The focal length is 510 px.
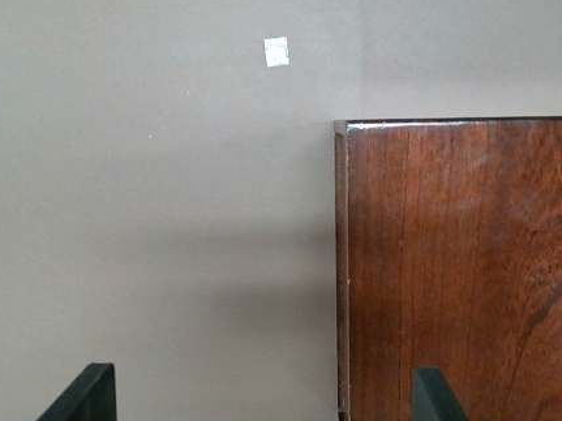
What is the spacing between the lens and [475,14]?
514 mm

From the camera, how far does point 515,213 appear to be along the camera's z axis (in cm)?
34.2

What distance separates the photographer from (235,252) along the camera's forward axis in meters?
0.571

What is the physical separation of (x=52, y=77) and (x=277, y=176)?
10.44 inches

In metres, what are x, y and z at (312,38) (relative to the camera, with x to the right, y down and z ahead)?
(0.033, -0.182, 0.526)

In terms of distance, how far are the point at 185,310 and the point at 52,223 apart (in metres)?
0.179

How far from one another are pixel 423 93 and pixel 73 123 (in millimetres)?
380

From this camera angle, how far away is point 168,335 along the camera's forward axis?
59.2 centimetres

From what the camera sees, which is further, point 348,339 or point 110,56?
point 110,56

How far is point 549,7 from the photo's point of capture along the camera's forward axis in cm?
50.9

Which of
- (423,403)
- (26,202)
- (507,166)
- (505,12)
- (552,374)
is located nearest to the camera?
(423,403)

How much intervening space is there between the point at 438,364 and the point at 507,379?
0.052 m

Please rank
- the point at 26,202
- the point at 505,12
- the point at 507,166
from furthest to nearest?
the point at 26,202 → the point at 505,12 → the point at 507,166

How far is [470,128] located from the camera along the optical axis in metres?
0.334

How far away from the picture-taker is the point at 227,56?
0.533m

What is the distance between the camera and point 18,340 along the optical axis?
1.975ft

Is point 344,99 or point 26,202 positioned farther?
point 26,202

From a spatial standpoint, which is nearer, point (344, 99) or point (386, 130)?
point (386, 130)

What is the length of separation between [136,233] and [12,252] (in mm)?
145

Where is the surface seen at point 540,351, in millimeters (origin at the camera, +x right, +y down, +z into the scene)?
(186, 101, 359)

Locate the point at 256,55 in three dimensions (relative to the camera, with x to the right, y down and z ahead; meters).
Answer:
(-0.026, -0.165, 0.532)

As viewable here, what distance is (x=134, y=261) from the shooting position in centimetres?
57.8

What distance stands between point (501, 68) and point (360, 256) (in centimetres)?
30.6
